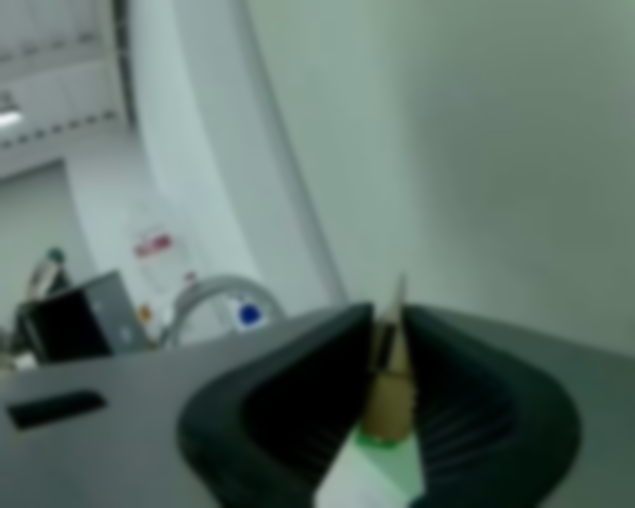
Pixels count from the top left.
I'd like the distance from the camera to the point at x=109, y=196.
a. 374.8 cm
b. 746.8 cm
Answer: a
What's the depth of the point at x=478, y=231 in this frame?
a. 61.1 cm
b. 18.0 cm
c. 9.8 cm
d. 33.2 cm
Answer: d
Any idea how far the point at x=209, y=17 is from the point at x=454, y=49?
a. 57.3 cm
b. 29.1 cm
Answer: a
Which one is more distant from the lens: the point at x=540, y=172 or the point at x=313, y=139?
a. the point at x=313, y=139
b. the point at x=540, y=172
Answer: a
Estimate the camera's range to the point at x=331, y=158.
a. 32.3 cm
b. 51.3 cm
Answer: b
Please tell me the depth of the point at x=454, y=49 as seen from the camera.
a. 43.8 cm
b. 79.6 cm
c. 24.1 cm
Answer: c
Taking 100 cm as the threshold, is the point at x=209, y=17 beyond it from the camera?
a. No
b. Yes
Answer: a
